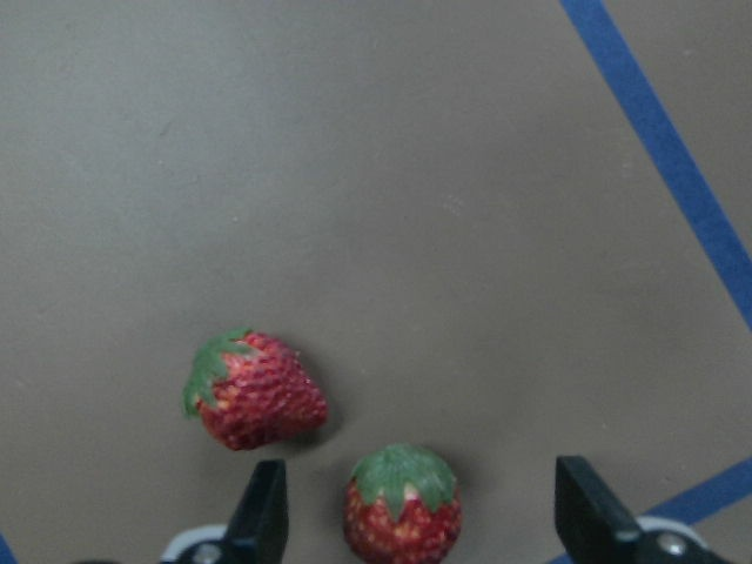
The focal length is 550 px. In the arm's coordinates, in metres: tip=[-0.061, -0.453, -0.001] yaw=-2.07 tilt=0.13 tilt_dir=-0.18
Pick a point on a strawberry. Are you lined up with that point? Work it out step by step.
Strawberry: at (249, 388)
Spot straight below the gripper: (419, 479)
Gap right in the image ≈ -0.043 m
Gap up in the image ≈ 0.032 m
Image right, in the arm's axes = (cos(yaw), sin(yaw)) = (cos(-2.07), sin(-2.07)) = (-0.479, -0.878)
Image up, in the arm's axes = (-sin(yaw), cos(yaw)) = (0.878, -0.479)
Move = gap right × image right + gap up × image up = -0.043 × (-0.479, -0.878) + 0.032 × (0.878, -0.479) = (0.049, 0.022) m
New position = tip + move = (-0.061, -0.453) + (0.049, 0.022) = (-0.012, -0.431) m
Length of the move = √(0.049² + 0.022²) = 0.054 m
Lined up (within 0.02 m)? 0.054 ≥ 0.02, so no
